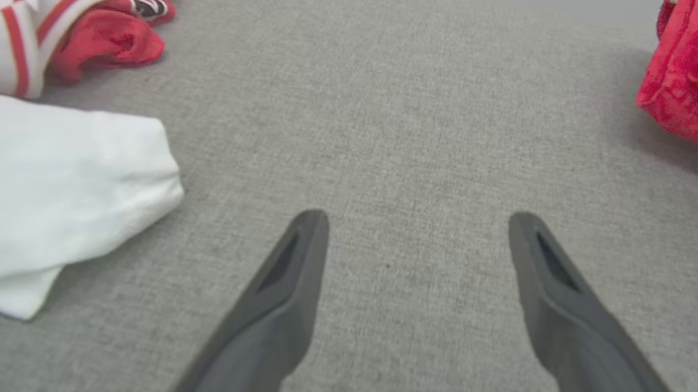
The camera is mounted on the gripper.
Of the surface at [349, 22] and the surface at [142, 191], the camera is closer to the surface at [142, 191].
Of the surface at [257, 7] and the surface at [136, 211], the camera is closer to the surface at [136, 211].
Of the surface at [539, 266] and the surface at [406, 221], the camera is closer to the surface at [539, 266].
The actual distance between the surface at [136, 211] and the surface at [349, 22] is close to 7.0 inches.
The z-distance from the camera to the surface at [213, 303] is 6.1 inches.
